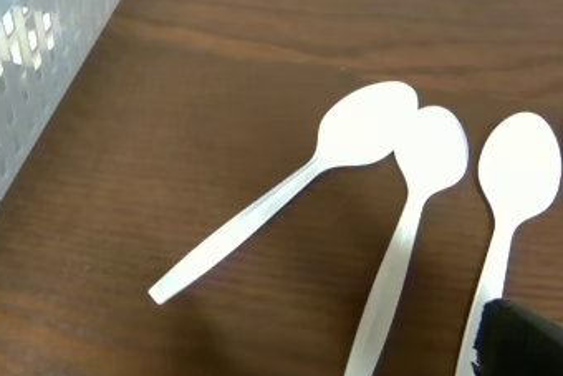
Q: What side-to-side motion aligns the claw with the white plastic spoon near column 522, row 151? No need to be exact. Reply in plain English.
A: Compared with the fingertips, the white plastic spoon near column 522, row 151 sits off to the side by 16 cm right.
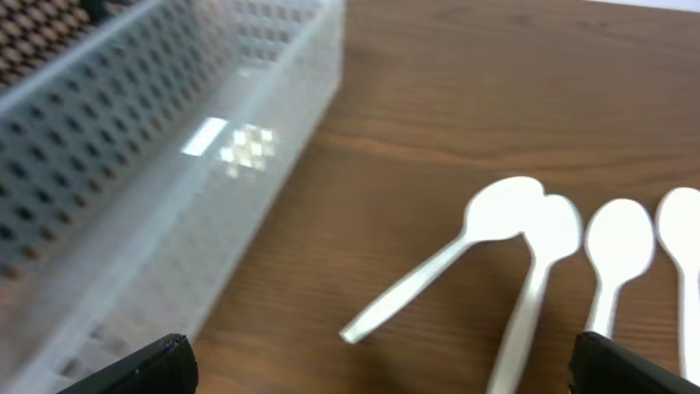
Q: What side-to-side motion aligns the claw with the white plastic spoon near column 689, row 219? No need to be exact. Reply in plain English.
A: Compared with the fingertips, the white plastic spoon near column 689, row 219 sits off to the side by 22 cm right.
